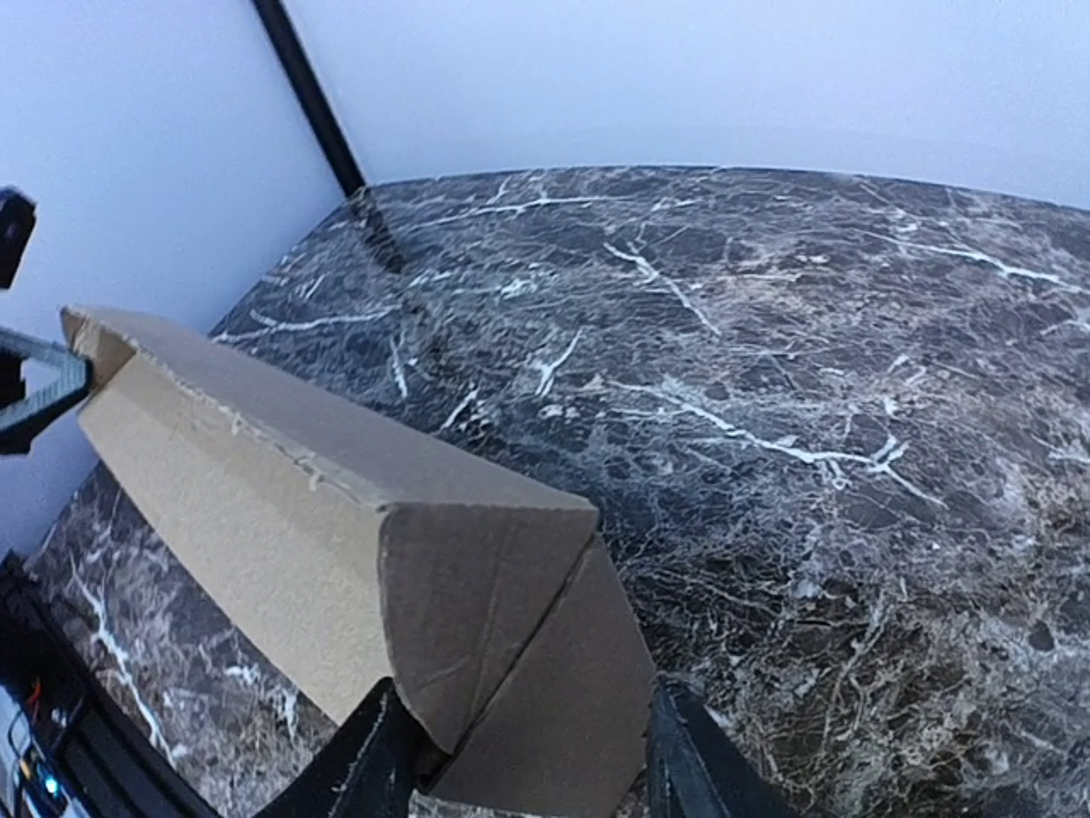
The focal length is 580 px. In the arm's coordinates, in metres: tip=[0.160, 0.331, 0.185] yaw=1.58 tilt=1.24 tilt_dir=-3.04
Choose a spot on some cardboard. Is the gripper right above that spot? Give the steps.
Cardboard: at (486, 561)
Spot straight below the gripper: (576, 745)
Offset right in the image ≈ -0.001 m
Offset up in the image ≈ 0.019 m
Image right, in the arm's axes = (cos(yaw), sin(yaw)) = (cos(1.58), sin(1.58)) = (-0.009, 1.000)
Image up, in the arm's axes = (-sin(yaw), cos(yaw)) = (-1.000, -0.009)
Move = offset right × image right + offset up × image up = -0.001 × (-0.009, 1.000) + 0.019 × (-1.000, -0.009) = (-0.019, -0.001) m
Target = tip + move = (0.160, 0.331) + (-0.019, -0.001) = (0.141, 0.330) m
Length of the move = √((-0.019)² + (-0.001)²) = 0.019 m
Lined up (within 0.02 m)? 0.019 < 0.02, so yes
